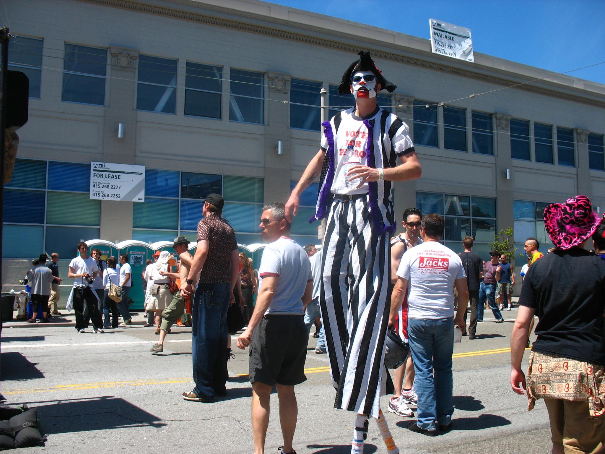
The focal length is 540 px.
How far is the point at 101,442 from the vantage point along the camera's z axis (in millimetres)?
4234

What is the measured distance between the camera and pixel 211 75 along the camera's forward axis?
20750 millimetres

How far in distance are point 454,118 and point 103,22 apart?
52.7ft

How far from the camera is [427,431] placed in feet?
15.2

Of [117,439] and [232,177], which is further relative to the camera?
[232,177]

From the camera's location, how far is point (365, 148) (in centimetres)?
355

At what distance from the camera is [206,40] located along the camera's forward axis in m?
20.7

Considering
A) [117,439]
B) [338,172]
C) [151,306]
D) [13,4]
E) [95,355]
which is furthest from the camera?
[13,4]

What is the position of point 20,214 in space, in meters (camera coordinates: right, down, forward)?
(-9.42, -0.43, 18.08)

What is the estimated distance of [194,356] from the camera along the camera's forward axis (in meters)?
5.67

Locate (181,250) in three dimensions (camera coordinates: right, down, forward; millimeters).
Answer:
(-1865, 361, 8336)

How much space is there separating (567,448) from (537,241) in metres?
8.88

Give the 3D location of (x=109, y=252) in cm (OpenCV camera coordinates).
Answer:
(-613, 80, 1720)

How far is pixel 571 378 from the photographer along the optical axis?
9.41ft

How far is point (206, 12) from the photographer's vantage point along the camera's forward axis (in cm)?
2050

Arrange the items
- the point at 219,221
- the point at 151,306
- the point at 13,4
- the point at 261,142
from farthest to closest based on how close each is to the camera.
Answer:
1. the point at 261,142
2. the point at 13,4
3. the point at 151,306
4. the point at 219,221

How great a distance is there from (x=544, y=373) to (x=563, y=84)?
3008cm

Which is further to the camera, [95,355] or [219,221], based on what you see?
[95,355]

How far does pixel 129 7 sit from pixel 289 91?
21.9ft

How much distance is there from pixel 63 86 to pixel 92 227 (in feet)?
16.3

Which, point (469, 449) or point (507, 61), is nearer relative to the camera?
point (469, 449)

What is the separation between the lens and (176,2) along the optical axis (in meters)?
20.0

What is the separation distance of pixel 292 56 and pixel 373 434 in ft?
64.7
